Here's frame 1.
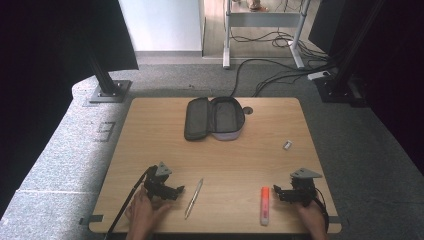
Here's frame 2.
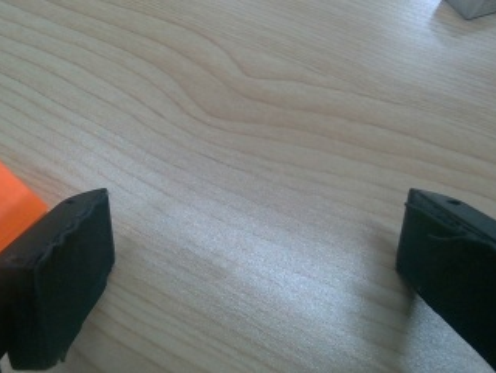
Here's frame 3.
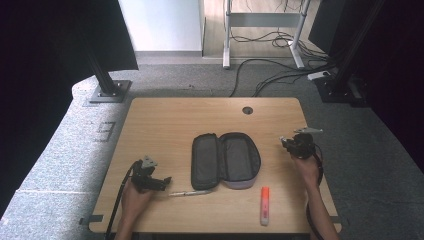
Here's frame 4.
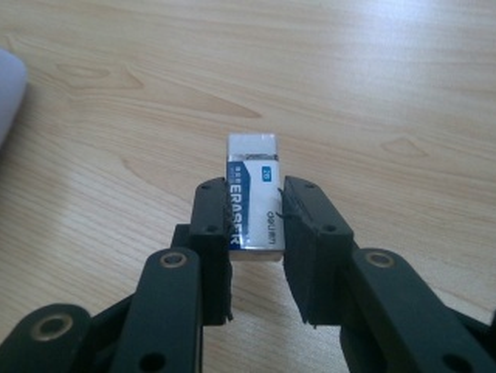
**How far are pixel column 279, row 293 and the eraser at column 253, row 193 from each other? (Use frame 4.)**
5 cm

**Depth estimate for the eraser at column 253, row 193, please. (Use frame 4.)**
10 cm

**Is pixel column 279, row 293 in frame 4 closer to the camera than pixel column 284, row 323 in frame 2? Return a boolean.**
false

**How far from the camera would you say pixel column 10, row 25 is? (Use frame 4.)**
22 cm

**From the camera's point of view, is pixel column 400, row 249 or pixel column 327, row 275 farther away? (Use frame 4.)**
pixel column 400, row 249

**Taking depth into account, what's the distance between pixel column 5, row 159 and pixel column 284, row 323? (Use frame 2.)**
11 cm

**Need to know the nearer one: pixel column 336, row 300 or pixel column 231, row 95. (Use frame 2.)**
pixel column 336, row 300

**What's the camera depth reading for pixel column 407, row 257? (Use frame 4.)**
14 cm

